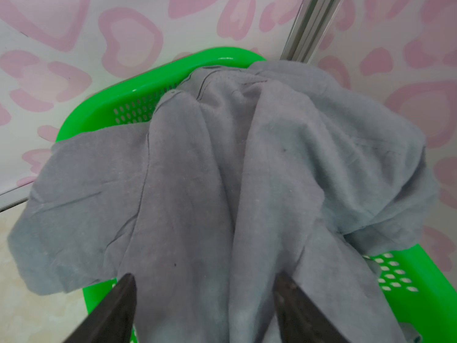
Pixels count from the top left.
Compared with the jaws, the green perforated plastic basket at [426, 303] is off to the right.
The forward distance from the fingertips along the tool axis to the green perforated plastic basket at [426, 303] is 46 mm.
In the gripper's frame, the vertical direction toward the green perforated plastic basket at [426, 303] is down.
